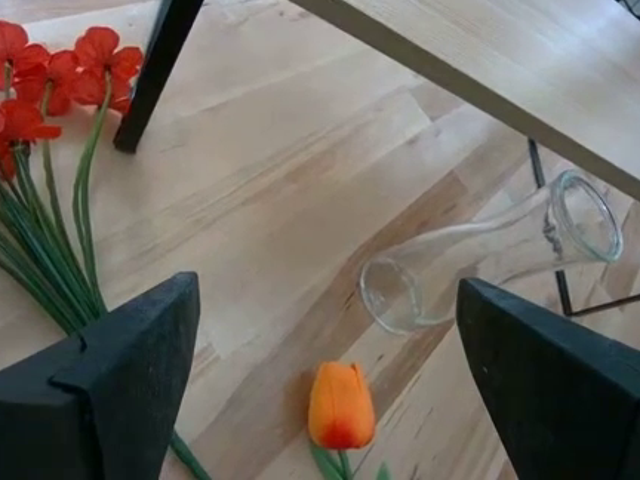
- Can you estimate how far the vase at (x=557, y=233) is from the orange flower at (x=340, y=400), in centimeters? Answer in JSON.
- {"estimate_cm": 14.0}
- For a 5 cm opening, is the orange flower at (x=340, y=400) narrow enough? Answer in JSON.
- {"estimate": true}
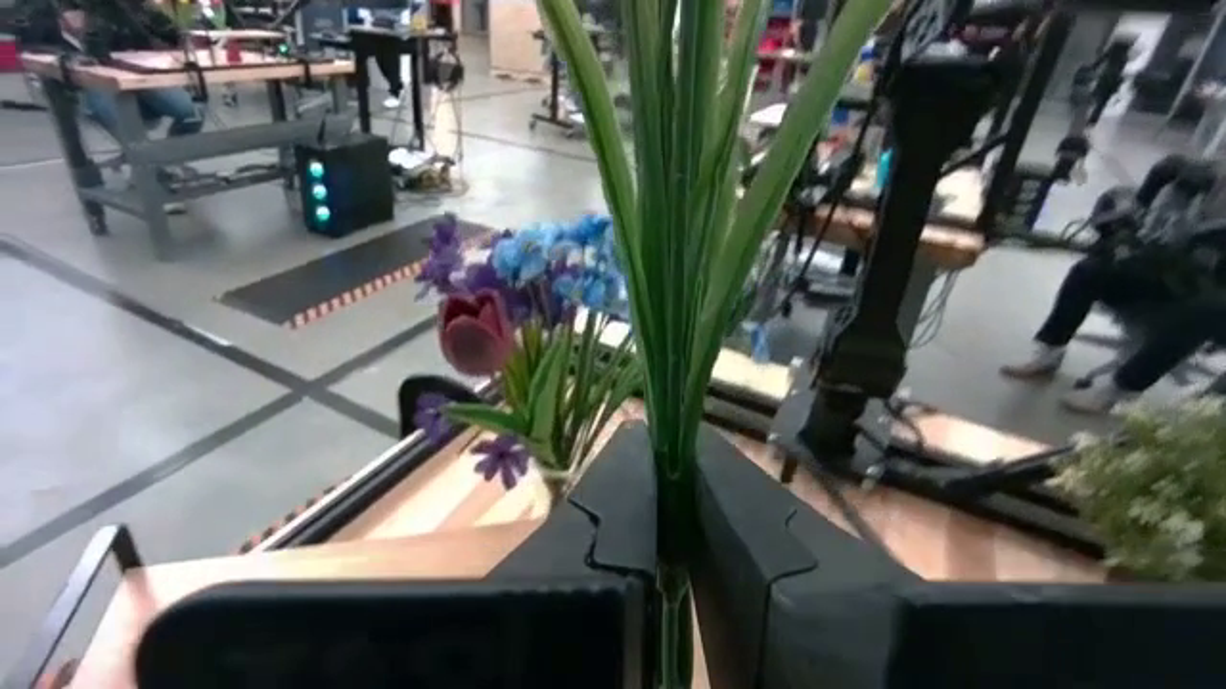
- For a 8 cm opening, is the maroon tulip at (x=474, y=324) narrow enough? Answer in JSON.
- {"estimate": true}
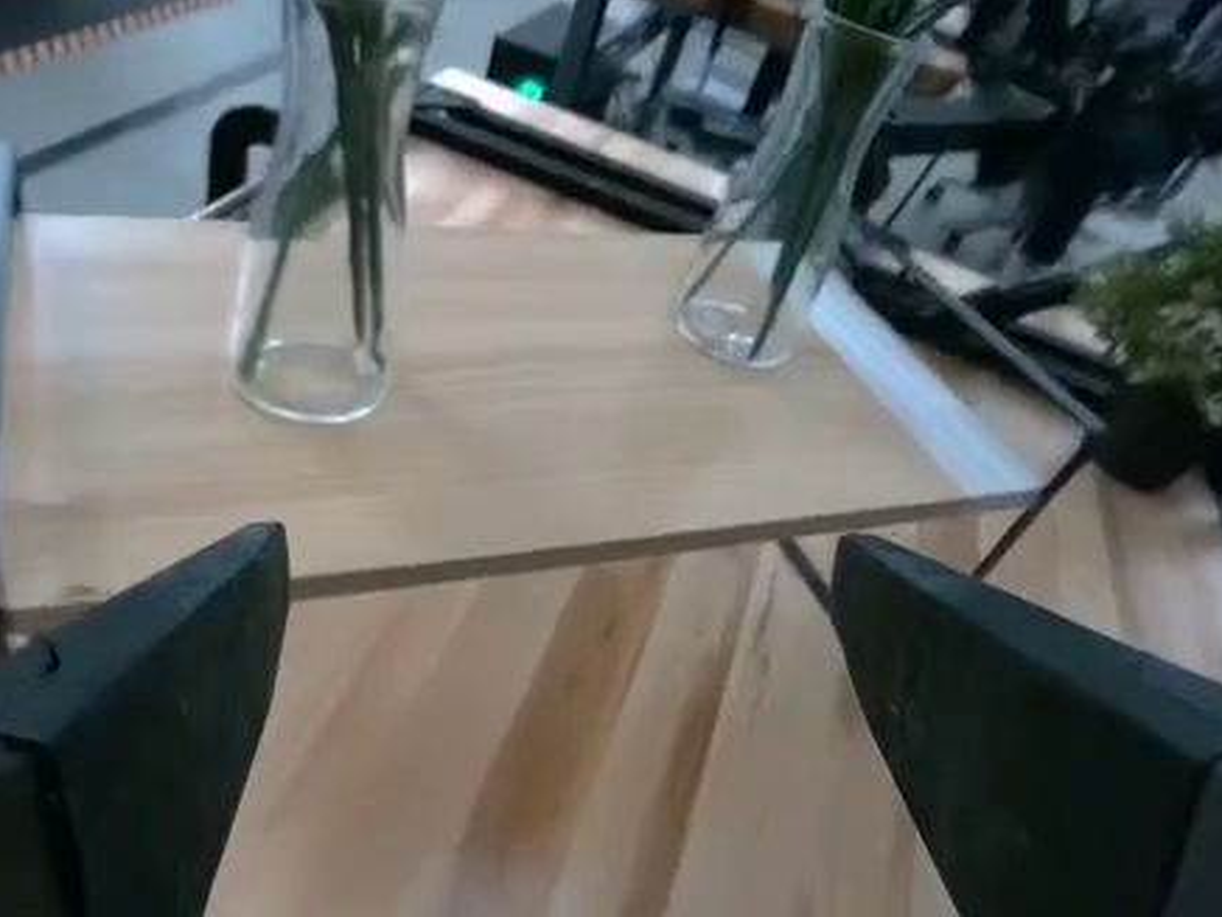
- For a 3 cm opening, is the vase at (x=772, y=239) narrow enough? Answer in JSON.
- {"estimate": false}
